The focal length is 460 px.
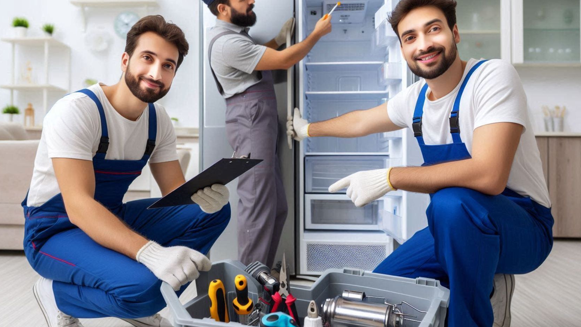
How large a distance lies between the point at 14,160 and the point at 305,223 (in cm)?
170

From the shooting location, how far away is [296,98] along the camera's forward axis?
95.8 inches

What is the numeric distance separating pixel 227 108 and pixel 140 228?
2.89 feet

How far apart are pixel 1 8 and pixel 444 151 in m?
4.80

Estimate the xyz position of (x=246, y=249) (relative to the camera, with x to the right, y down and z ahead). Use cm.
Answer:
(-21, 40, 218)

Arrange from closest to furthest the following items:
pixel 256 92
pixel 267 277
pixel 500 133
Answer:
pixel 267 277 < pixel 500 133 < pixel 256 92

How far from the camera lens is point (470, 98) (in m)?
1.39

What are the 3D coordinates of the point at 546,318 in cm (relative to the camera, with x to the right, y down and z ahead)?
(99, 60, 185)

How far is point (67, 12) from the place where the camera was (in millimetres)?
4503

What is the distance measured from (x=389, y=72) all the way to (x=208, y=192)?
119cm

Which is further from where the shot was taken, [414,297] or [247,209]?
[247,209]

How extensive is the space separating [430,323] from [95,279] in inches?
36.0

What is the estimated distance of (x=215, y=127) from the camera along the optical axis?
246 cm

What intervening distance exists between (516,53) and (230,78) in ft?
8.37

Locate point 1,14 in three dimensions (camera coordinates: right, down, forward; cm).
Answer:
(-291, -149, 453)

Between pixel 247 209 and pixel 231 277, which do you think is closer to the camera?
pixel 231 277

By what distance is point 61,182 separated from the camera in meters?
1.33

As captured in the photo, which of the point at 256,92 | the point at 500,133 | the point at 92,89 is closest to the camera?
the point at 500,133

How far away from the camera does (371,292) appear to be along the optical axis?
1.15 metres

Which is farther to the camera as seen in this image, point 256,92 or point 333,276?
point 256,92

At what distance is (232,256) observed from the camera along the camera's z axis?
250 centimetres

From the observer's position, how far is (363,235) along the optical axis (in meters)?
2.53

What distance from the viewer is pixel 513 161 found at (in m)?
1.38
